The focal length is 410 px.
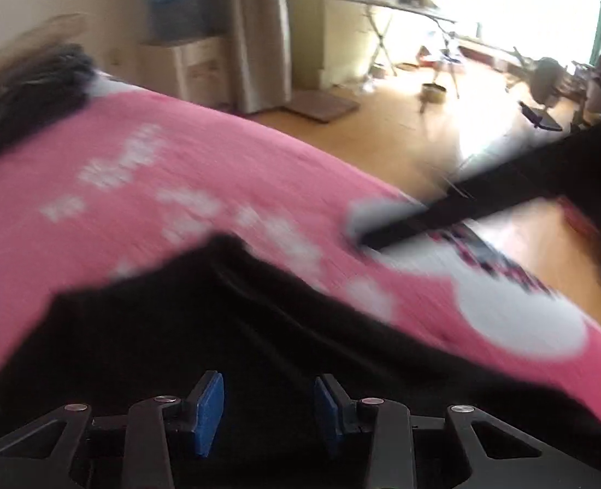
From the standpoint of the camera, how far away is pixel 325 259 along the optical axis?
276 mm

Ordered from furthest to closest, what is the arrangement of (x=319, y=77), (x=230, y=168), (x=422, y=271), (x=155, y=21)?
1. (x=319, y=77)
2. (x=155, y=21)
3. (x=230, y=168)
4. (x=422, y=271)

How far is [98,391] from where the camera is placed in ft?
0.642

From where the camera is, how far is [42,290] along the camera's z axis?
253 mm

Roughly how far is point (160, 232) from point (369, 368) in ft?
0.591

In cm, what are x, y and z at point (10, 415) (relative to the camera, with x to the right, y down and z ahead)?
(-16.9, 9.6, 18.0)

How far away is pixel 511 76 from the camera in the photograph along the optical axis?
2.146 m

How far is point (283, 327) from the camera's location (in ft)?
0.744

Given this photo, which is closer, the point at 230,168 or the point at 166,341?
the point at 166,341

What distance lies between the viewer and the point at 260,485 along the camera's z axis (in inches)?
6.46

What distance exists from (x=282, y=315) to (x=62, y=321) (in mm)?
140

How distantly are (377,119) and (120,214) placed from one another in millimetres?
1460

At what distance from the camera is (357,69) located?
1910 millimetres

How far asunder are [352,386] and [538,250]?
1.082 meters

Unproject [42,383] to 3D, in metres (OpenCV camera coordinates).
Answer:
(-0.151, 0.079, 0.197)

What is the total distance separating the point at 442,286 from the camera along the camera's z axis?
0.264m

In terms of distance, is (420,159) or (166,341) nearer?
(166,341)

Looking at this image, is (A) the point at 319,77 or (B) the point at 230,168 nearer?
(B) the point at 230,168

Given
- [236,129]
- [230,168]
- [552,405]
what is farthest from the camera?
[236,129]

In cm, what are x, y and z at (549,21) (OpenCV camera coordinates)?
(150.5, -137.8, 187.5)

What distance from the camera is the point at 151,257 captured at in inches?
10.80

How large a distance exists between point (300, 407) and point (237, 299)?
77 millimetres

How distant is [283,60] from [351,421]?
5.284ft
